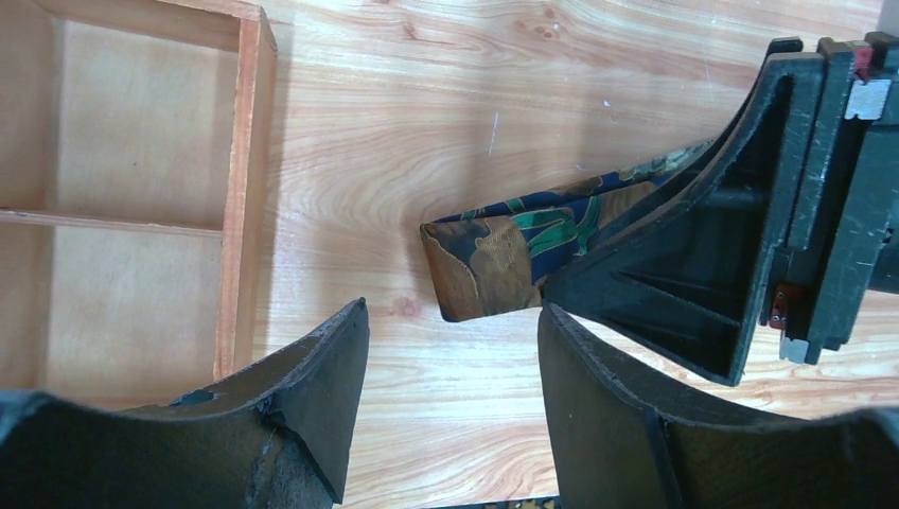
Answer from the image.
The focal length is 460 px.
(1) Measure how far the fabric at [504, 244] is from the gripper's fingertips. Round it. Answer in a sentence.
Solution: Right now, the fabric at [504, 244] is 6 centimetres from the gripper tips.
